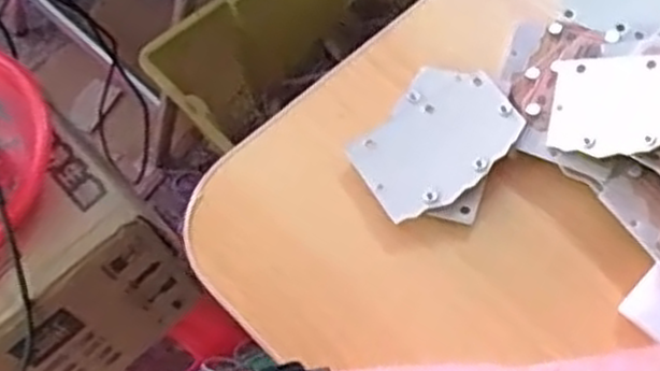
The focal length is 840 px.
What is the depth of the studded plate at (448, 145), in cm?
42.9
